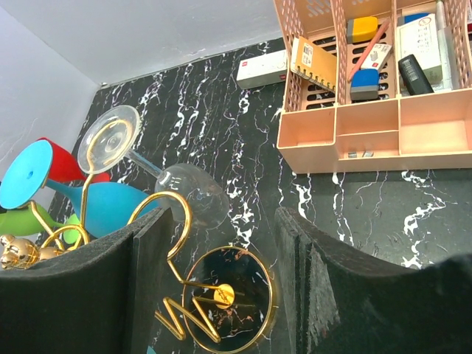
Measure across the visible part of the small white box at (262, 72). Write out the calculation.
True size ≈ 6.2 cm
Endpoints: (258, 56), (266, 84)
Size in the image = √((266 − 258)² + (84 − 56)²) = 29 px
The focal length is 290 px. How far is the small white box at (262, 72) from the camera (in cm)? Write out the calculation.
Depth = focal length × true size / size in the image = 290 × 6.2 / 29 = 62.0 cm
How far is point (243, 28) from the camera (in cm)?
68.3
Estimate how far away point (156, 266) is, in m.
0.132
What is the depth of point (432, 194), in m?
0.390
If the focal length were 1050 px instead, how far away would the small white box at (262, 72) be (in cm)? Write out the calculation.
Depth = focal length × true size / size in the image = 1050 × 6.2 / 29 = 224.5 cm
